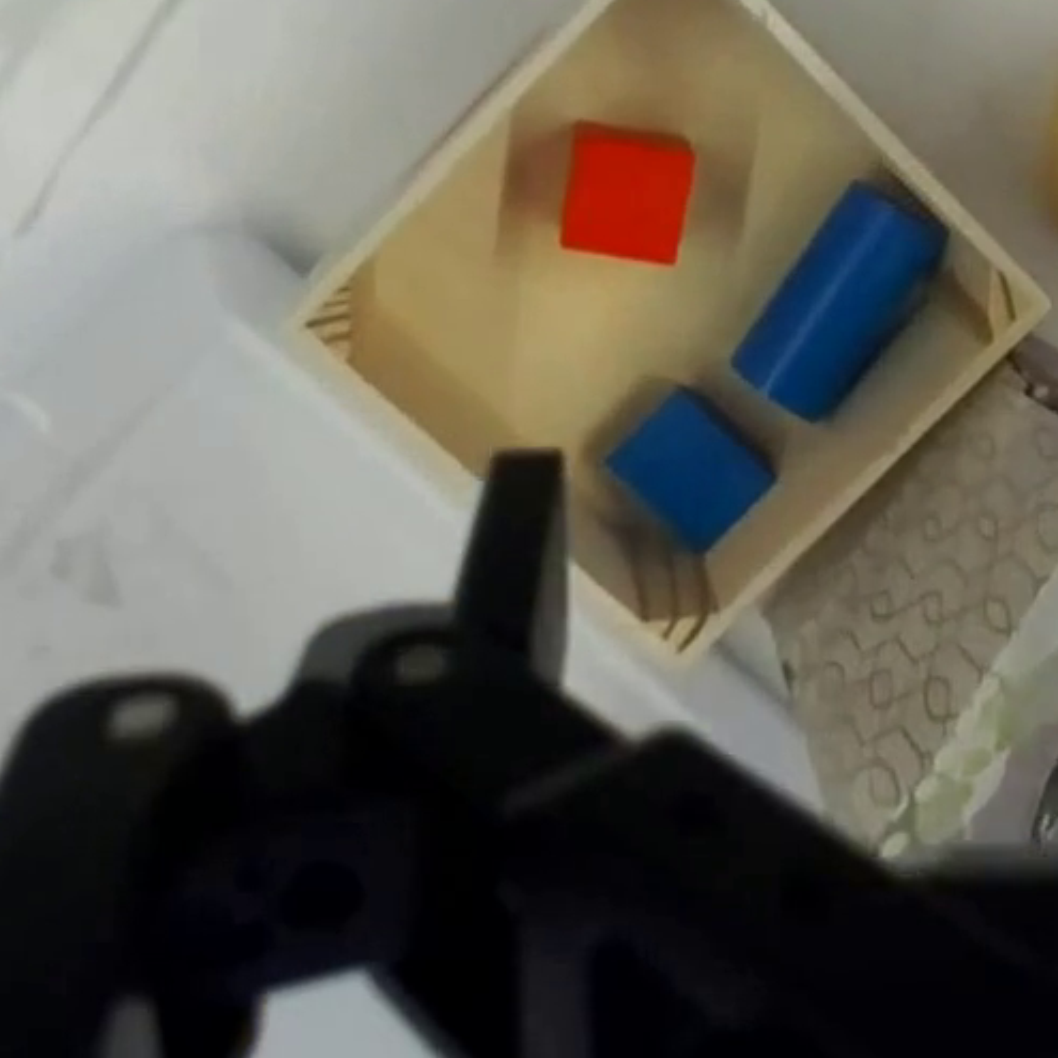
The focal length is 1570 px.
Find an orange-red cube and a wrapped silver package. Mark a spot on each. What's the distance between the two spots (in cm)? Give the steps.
Orange-red cube: pixel (627, 191), depth ~ 39.7 cm
Wrapped silver package: pixel (954, 586), depth ~ 37.4 cm
Gap across the image ~ 12.5 cm
Depth gap = 39.7 - 37.4 = 2.3 cm
Total distance = sqrt(gap across the image**2 + depth gap**2) = sqrt(12.5**2 + 2.3**2) = 12.7 cm
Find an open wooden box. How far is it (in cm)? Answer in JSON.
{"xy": [390, 405], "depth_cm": 41.3}
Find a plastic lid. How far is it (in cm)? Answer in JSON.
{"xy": [101, 586], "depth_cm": 42.8}
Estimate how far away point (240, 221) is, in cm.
41.7
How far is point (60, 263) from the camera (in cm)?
41.5
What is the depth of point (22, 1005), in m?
0.083
